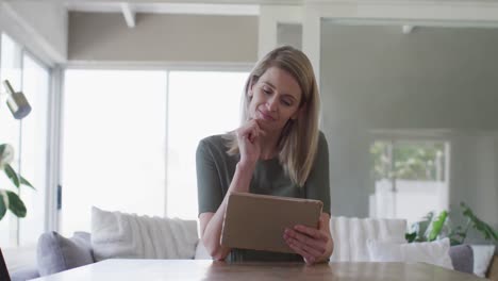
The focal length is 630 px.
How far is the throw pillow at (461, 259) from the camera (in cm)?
334.6
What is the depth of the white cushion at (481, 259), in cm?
382.4
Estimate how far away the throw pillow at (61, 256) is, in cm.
254.3
